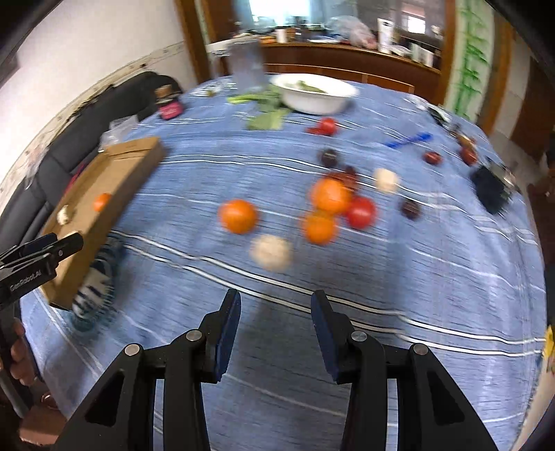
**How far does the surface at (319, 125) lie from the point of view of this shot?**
27.9 cm

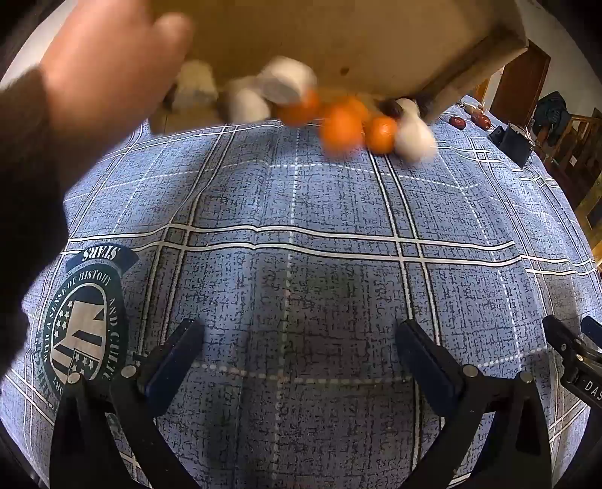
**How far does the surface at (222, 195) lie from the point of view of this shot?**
16.1 cm

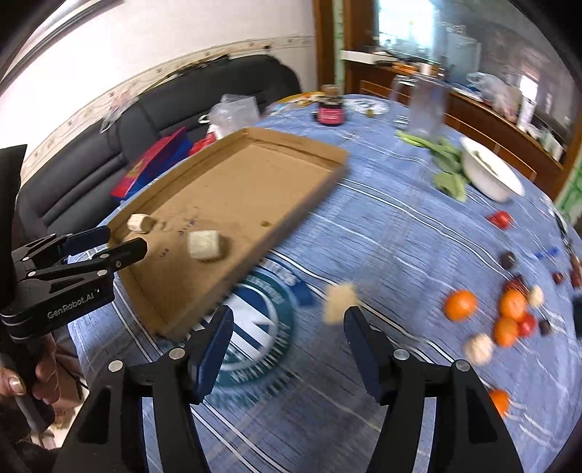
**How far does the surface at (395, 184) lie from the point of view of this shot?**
28.3 cm

